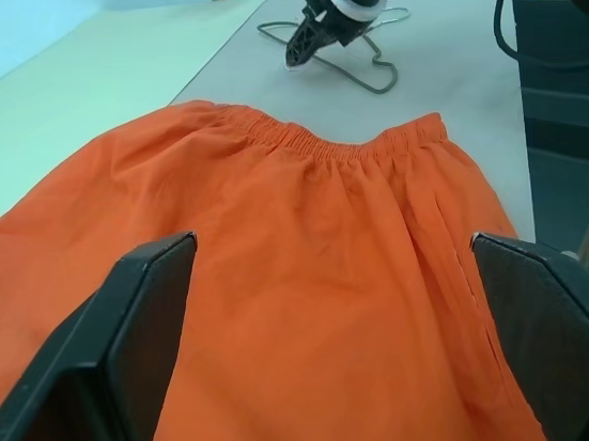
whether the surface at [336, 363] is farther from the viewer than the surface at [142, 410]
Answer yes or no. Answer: Yes
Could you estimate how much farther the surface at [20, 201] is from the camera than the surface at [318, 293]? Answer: The surface at [20, 201] sits 9.3 cm further back.
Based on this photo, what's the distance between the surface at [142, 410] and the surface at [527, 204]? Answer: I get 29.6 cm.
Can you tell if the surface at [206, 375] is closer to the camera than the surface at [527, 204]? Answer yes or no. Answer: Yes
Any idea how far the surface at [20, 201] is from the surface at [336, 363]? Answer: Roughly 29.6 cm in a straight line.
